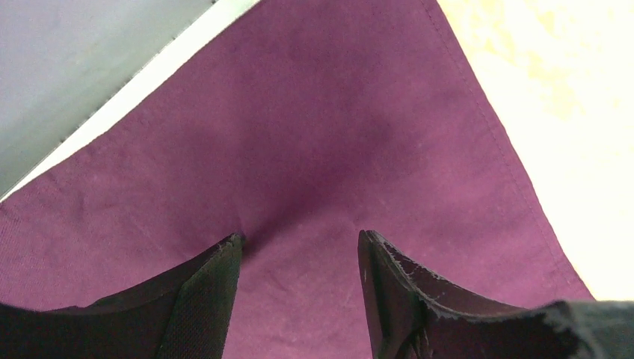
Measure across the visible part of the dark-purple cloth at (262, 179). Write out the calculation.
Real span: about 23.3 cm
Edge pixels: (35, 179), (528, 179)
Span in pixels = 528 - 35 = 493 px
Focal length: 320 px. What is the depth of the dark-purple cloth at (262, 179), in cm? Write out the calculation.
Depth = focal length * real span / span in pixels = 320 * 23.3 / 493 = 15.1 cm
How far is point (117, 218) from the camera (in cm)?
13.9
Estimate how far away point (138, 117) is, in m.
0.130
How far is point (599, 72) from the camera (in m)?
0.163
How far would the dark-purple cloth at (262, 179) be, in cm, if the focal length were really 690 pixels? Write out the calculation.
Depth = focal length * real span / span in pixels = 690 * 23.3 / 493 = 32.6 cm
